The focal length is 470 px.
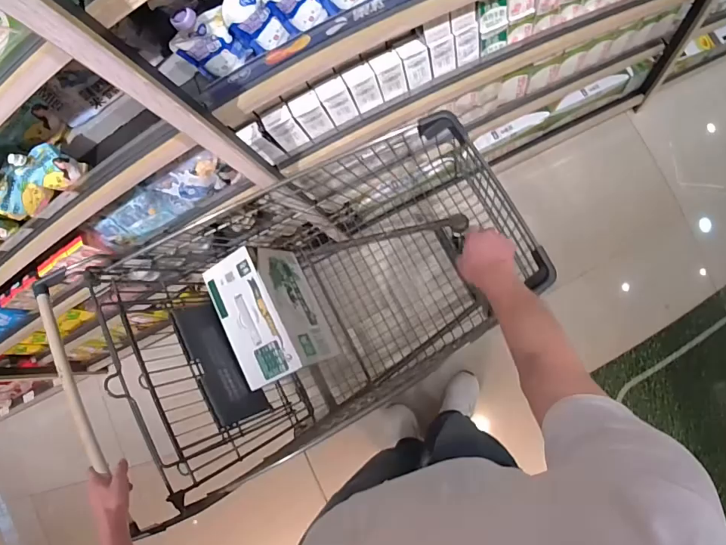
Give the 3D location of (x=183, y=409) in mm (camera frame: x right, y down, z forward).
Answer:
(-318, 250, 771)

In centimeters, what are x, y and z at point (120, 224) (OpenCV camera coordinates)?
(-51.0, -10.0, 88.7)

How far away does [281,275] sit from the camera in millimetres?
1005

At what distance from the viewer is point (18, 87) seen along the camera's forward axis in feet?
1.284

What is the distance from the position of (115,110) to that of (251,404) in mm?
620

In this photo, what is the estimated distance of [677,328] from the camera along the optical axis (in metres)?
1.302

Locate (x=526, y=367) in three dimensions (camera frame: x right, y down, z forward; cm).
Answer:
(18.1, 10.4, 48.7)

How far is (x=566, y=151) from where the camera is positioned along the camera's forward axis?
1.456 meters

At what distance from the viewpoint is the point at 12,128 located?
0.557 meters

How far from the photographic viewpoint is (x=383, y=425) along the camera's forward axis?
4.381 feet

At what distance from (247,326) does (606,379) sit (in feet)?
3.687

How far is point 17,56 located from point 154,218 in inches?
21.43

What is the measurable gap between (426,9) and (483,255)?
1.303ft

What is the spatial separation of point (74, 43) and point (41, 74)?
0.107 meters

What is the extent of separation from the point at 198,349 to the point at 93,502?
14.75 inches

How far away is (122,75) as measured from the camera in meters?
0.412

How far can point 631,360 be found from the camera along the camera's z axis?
1.324 m

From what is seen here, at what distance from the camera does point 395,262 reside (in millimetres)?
1071
